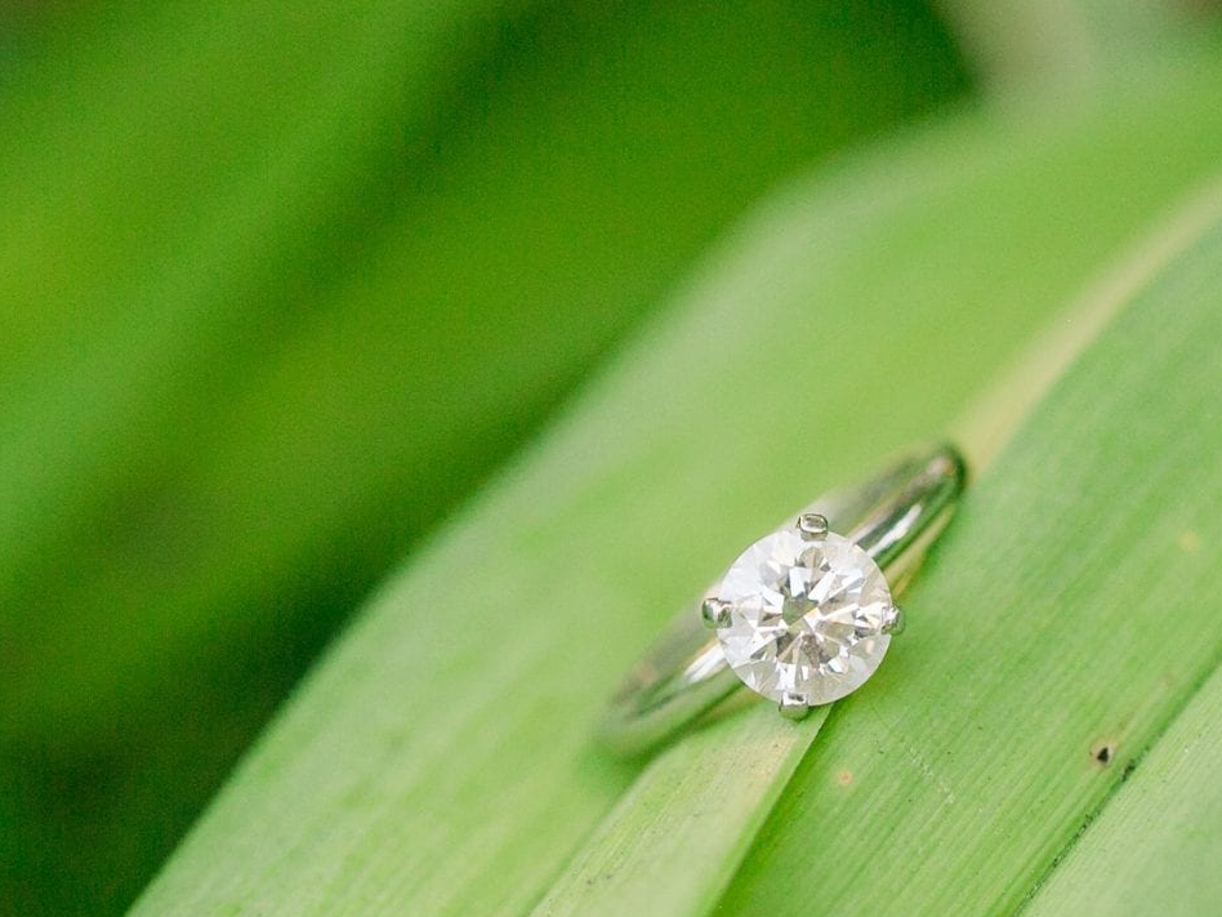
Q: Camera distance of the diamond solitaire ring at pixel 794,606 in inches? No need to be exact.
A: 4
